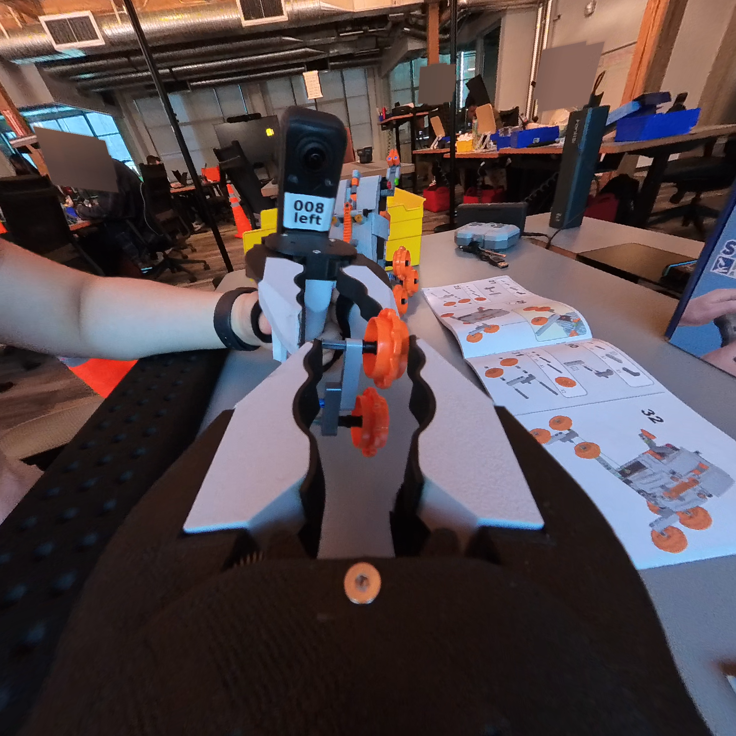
Operator: Given the spot at x=127, y=209 and the spot at x=34, y=359, return the one closer to the camera.
Robot: the spot at x=34, y=359
Operator: How far back from the lens is the spot at x=673, y=230?
Robot: 2.40 metres
Operator: Determine the additional camera distance of the spot at x=348, y=157 over the spot at x=446, y=693.
Robot: 2.40 metres
Operator: ok so the spot at x=507, y=153 and the spot at x=59, y=387, which one is further away from the camera in this shot
Robot: the spot at x=507, y=153
Operator: Find the real distance, not the image one, between the spot at x=673, y=230 and the spot at x=34, y=359.
Robot: 4.83 metres
Operator: what's the real distance the spot at x=127, y=209 to the spot at x=507, y=153
Robot: 3.23 metres
